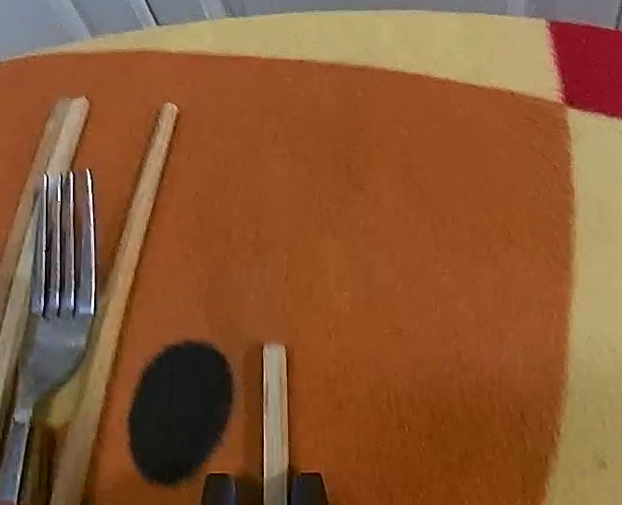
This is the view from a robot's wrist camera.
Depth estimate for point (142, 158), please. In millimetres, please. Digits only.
178

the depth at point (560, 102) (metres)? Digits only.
0.164

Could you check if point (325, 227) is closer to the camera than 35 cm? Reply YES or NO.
YES

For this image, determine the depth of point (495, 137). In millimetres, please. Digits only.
160

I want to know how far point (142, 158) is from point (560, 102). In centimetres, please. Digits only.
13.3

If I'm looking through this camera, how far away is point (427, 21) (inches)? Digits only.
7.5

